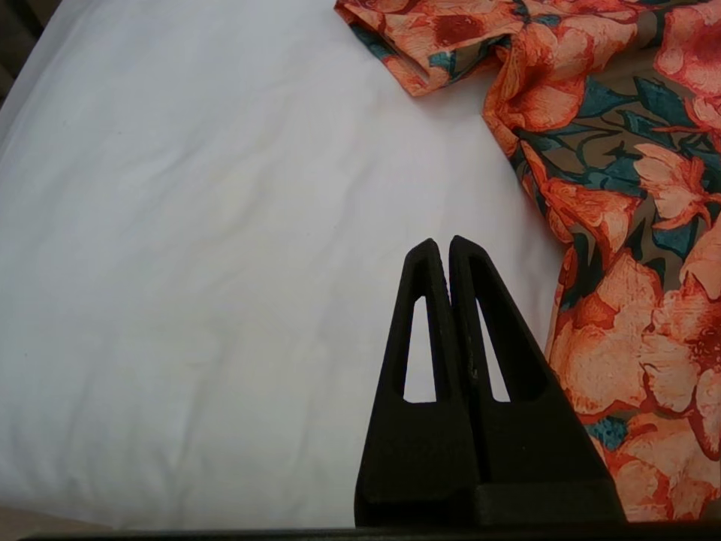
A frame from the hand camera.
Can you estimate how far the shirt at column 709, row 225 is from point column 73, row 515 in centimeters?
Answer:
44.3
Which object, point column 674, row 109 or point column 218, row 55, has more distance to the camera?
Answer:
point column 218, row 55
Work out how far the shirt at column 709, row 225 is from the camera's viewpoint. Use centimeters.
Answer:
29.9
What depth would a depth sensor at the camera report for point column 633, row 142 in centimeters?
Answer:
33.5
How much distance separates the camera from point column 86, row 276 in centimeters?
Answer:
34.3
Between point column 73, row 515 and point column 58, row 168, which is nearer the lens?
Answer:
point column 73, row 515
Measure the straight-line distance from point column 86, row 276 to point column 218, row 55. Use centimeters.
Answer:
21.6
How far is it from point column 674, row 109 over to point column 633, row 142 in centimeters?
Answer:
5.9
